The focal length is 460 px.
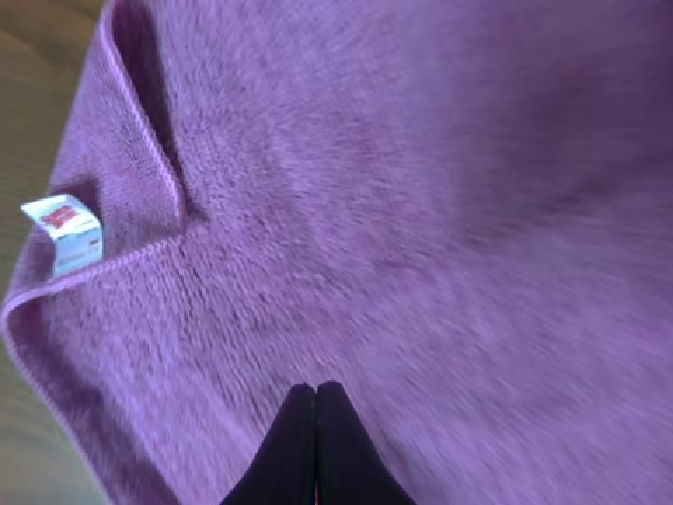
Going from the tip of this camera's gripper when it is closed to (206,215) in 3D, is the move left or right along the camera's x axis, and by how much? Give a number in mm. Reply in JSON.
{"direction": "left", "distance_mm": 46}

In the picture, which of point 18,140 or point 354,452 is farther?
point 18,140

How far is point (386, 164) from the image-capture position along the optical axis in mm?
168

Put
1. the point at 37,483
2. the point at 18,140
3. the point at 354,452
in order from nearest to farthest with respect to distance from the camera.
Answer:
the point at 354,452 → the point at 18,140 → the point at 37,483

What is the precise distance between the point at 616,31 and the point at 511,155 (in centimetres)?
5.0

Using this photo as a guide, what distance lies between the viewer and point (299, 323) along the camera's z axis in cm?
18.3

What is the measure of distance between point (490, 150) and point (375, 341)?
3.26 inches

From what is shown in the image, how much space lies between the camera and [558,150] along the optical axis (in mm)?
161

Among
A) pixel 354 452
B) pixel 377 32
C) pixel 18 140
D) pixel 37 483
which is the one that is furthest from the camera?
pixel 37 483

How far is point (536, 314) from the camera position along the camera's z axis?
172 millimetres

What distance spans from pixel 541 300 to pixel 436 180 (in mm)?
59

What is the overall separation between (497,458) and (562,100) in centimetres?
13.7

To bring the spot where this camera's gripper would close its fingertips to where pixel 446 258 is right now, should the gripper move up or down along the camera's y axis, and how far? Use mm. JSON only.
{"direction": "up", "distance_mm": 32}

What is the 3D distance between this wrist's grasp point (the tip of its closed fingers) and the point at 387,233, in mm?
91

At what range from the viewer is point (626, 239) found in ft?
0.539

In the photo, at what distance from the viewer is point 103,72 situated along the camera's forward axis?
0.171 meters

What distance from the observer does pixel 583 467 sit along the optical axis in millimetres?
181

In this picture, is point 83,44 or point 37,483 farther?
point 37,483

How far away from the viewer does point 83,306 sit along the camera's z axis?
0.628 ft

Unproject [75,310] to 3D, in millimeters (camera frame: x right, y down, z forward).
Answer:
(-115, 26, 192)

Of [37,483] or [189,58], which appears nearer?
[189,58]

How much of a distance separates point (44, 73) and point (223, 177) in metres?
0.084

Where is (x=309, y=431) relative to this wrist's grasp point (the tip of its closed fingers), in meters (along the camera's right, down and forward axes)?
(0.001, -0.006, -0.023)

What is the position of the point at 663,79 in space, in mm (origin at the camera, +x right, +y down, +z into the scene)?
(107, -57, 154)

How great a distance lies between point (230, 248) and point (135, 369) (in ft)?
0.236

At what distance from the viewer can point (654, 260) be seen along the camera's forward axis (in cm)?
16.5

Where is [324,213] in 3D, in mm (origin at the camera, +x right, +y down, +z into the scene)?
(-5, -15, 173)
